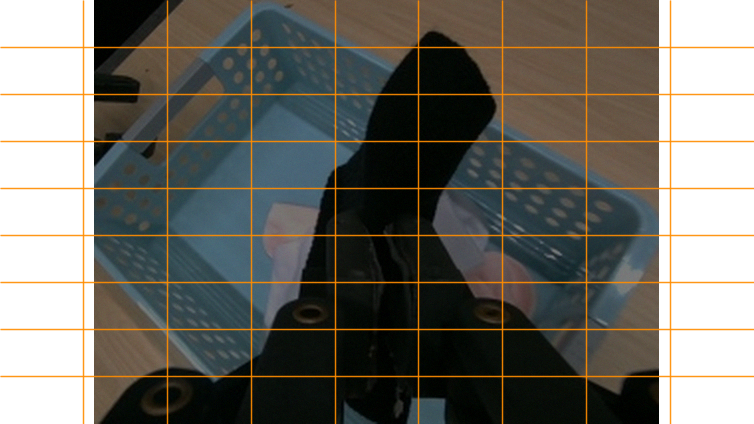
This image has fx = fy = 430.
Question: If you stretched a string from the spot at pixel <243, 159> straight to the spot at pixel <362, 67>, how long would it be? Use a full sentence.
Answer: The Euclidean distance from the spot at pixel <243, 159> to the spot at pixel <362, 67> measures 13 cm.

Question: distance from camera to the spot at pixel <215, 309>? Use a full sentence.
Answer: The camera's distance to the spot at pixel <215, 309> comes out to 31 cm.

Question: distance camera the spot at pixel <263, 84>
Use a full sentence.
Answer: From where the picture was taken, the spot at pixel <263, 84> is about 34 cm away.

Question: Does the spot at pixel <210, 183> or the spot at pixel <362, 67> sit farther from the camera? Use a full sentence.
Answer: Of the pair the spot at pixel <210, 183> and the spot at pixel <362, 67>, the one farther out is the spot at pixel <210, 183>.

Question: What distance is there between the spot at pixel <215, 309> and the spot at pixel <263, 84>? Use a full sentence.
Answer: The distance separating the spot at pixel <215, 309> and the spot at pixel <263, 84> is roughly 18 cm.

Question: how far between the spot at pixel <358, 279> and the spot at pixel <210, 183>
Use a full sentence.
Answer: Between the spot at pixel <358, 279> and the spot at pixel <210, 183>, the distance is 30 cm.

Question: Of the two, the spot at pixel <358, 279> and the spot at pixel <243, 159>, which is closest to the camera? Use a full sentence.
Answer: Weighing the spot at pixel <358, 279> against the spot at pixel <243, 159> for camera distance, the nearer is the spot at pixel <358, 279>.

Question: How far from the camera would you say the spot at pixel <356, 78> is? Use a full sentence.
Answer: The distance between the lens and the spot at pixel <356, 78> is 30 cm.

